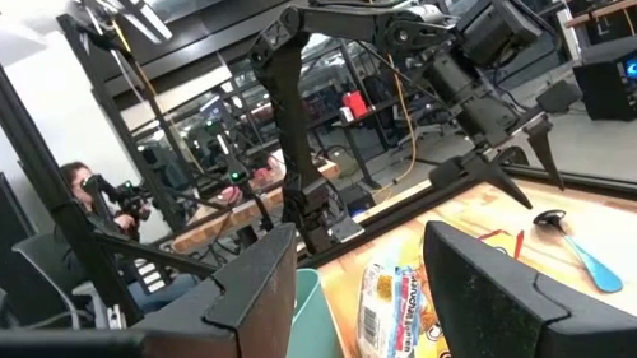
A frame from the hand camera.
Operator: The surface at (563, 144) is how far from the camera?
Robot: Roughly 3.19 meters
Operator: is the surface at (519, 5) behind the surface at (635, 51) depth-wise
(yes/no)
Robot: No
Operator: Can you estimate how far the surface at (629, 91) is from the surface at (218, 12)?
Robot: Roughly 3.57 meters
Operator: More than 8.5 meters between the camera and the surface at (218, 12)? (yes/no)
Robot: No
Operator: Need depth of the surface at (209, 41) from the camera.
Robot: Roughly 4.02 meters
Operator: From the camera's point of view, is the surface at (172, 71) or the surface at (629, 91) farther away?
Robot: The surface at (172, 71)
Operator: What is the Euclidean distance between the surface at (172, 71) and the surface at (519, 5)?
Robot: Roughly 4.01 meters
